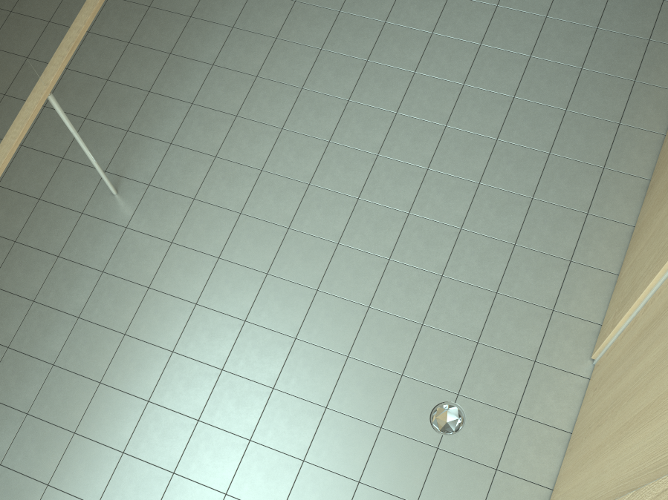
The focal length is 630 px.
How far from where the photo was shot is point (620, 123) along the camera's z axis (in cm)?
415

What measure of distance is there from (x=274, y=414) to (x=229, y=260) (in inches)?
40.2

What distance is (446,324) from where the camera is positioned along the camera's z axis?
3.58m

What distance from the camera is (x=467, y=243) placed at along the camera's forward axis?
151 inches

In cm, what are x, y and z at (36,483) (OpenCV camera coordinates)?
(-167, 126, 330)

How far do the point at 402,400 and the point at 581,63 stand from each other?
8.03 feet

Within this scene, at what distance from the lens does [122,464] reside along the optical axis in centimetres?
331

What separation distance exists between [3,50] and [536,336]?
162 inches

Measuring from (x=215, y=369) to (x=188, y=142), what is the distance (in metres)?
1.58

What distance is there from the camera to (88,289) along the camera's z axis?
3912mm

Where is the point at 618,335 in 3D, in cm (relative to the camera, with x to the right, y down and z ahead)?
(137, 40, 305)

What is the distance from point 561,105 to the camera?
4261mm

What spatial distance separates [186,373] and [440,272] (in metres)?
1.57

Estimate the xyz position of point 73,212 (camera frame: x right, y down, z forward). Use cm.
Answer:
(-164, -22, 421)

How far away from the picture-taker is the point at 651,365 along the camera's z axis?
7.30 ft

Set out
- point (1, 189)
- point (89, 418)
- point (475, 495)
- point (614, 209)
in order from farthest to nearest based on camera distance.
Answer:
point (1, 189) > point (614, 209) > point (89, 418) > point (475, 495)

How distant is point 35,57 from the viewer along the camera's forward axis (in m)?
4.90

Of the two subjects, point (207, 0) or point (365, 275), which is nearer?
point (365, 275)

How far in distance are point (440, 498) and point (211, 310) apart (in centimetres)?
171

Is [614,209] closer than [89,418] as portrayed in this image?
No

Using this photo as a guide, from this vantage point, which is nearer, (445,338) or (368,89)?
(445,338)

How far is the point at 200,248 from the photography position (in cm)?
399

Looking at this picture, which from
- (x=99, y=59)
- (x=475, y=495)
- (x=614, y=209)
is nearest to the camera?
(x=475, y=495)
